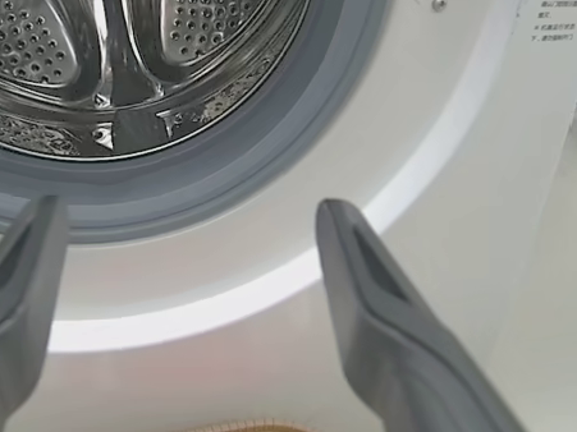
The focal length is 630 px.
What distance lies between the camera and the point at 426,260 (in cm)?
43.7

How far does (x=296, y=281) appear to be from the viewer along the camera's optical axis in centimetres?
42.0

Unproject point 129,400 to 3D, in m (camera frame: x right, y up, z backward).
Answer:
(-0.110, -0.128, -0.436)

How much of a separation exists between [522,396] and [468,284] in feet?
0.949

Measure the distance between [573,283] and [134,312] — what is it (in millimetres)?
644

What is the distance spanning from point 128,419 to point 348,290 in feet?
1.320

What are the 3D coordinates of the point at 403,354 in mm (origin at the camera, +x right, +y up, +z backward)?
(13, -16, -76)

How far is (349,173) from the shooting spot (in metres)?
0.401

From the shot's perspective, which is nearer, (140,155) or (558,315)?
(140,155)

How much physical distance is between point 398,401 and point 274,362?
386 mm

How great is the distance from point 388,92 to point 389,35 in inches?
1.38

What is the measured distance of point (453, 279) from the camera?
456 millimetres

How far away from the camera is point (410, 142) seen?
1.305 ft

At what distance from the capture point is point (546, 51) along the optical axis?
369 mm

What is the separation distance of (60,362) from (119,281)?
0.211 ft

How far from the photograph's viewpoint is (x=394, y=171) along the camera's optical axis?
1.332 feet

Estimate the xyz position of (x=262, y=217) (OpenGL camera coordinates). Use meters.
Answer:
(-0.017, -0.002, -0.403)

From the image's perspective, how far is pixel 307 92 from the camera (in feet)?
1.182

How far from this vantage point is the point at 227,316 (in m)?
0.418
